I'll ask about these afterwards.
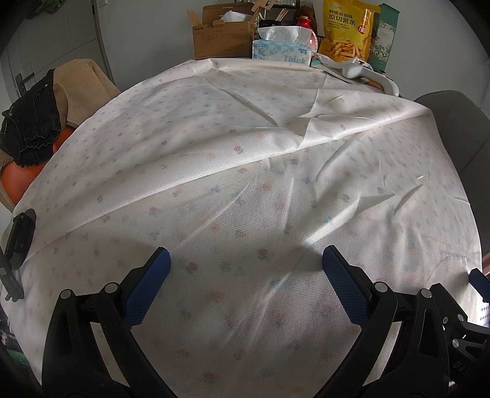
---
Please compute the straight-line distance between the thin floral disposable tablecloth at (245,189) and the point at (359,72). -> 17.5 in
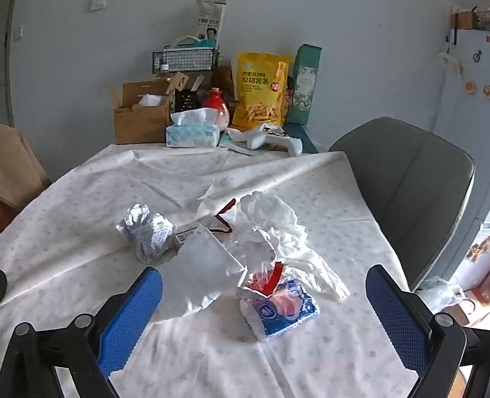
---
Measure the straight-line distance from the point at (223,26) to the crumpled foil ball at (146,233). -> 39.2 in
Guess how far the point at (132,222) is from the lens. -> 12.0 in
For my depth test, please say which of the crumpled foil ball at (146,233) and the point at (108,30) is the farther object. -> The point at (108,30)
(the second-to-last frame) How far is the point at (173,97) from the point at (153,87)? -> 4.2 in
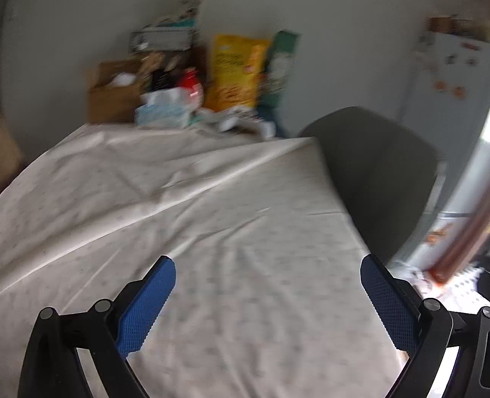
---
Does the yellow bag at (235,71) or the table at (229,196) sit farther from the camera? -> The yellow bag
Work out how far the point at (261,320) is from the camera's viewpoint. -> 8.9 in
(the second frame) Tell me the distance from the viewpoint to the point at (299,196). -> 19.1 in
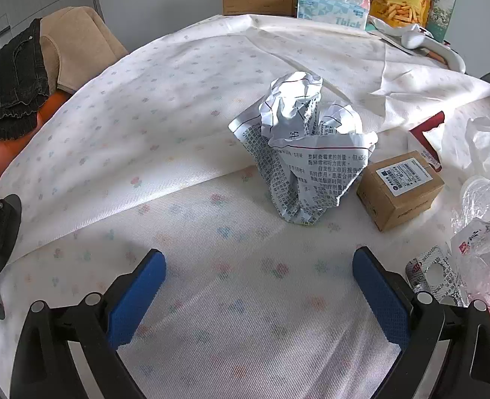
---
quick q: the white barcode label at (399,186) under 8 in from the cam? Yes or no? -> Yes
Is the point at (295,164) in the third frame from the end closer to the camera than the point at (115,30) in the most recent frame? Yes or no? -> Yes
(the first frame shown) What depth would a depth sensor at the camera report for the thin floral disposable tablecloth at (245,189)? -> 5.7 in
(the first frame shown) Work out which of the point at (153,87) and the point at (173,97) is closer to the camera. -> The point at (173,97)
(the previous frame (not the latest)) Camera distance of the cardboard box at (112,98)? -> 20.8 in
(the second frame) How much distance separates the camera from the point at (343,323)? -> 9.5 in
